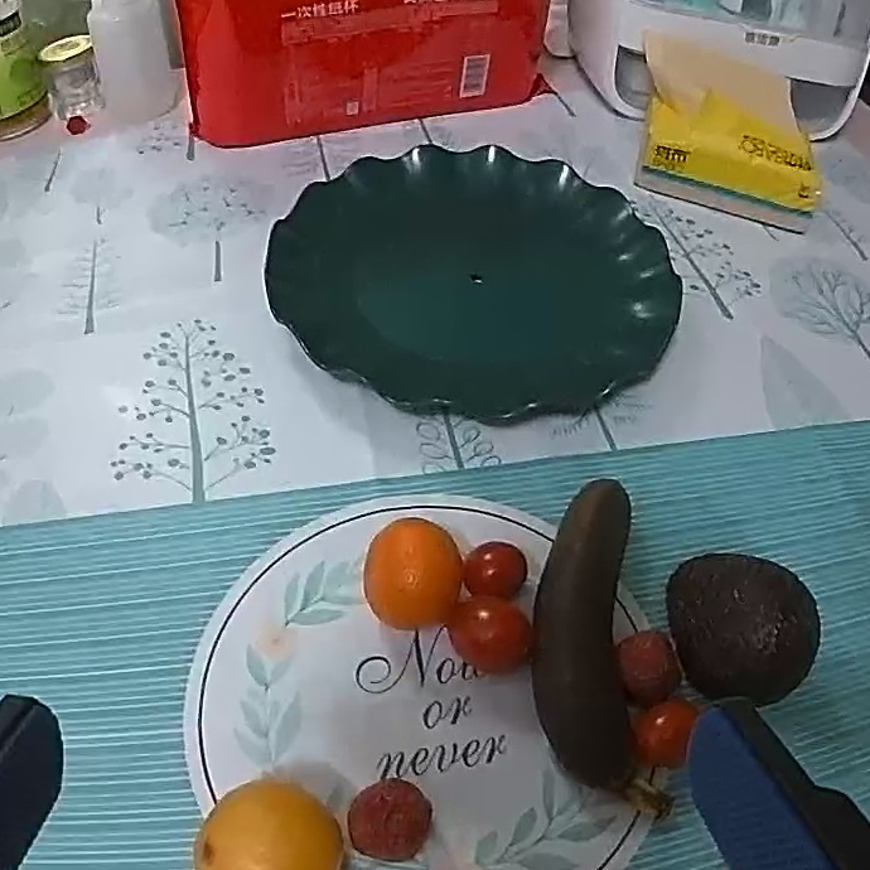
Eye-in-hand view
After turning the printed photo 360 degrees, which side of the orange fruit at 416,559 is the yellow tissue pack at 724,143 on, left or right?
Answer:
right
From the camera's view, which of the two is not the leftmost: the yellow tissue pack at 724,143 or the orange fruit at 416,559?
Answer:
the yellow tissue pack
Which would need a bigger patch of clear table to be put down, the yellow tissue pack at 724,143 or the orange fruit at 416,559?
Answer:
the yellow tissue pack
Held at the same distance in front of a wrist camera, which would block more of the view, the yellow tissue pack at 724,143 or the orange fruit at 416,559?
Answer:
the yellow tissue pack
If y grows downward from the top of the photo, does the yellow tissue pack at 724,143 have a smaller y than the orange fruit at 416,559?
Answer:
yes
